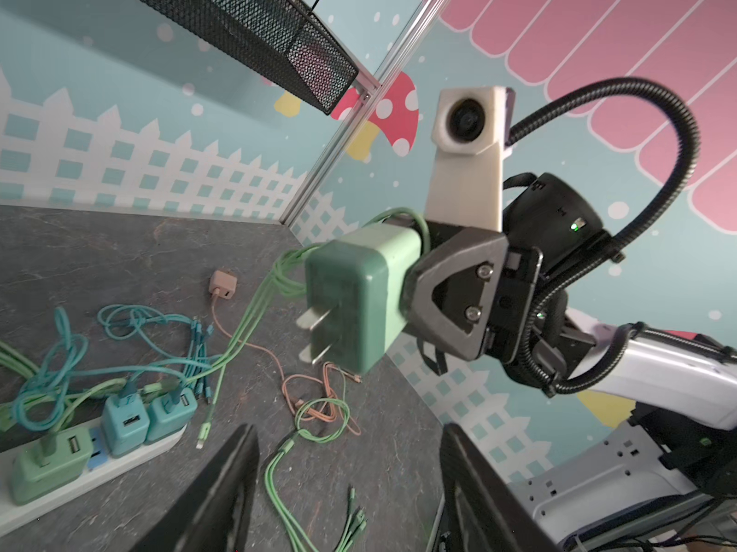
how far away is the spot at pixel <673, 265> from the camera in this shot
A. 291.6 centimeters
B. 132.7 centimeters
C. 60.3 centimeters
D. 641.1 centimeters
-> C.
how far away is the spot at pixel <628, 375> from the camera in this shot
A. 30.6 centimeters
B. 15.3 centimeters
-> A.
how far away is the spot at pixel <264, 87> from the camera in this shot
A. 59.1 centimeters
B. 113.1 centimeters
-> A.
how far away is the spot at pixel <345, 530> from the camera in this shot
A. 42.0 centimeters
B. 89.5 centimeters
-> A.
